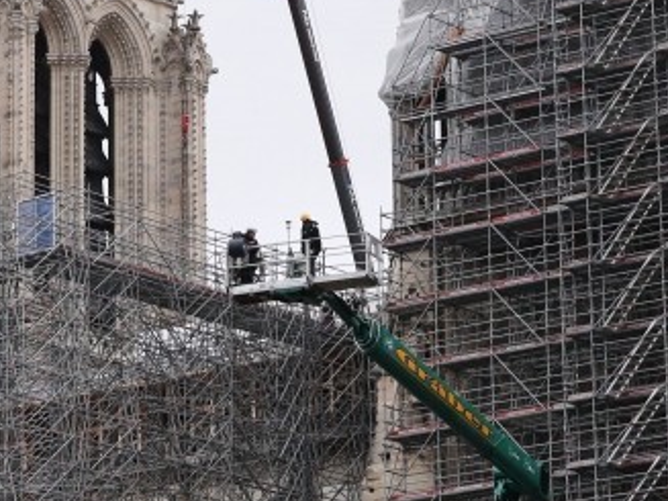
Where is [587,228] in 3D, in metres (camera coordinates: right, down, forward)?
(5.11, -0.45, 75.16)

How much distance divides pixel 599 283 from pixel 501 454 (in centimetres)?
1216

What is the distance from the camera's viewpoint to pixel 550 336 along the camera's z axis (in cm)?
7537

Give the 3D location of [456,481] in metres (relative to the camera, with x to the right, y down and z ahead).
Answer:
(2.55, 4.81, 77.47)

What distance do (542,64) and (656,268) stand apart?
6.32m

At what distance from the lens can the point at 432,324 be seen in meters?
78.5

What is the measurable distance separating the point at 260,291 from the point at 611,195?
13.1 meters

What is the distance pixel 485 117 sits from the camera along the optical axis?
79348mm

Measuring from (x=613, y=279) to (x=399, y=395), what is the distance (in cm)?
655

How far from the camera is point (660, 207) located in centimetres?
7435

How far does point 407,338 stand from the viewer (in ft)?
260

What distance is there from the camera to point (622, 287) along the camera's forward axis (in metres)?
74.7

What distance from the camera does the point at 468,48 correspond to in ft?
262

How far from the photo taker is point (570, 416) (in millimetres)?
74506

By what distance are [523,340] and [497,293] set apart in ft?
3.66

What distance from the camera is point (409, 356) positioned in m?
63.1

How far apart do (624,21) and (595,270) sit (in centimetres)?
529

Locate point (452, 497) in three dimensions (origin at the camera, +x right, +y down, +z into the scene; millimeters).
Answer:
(2448, 5112, 76840)
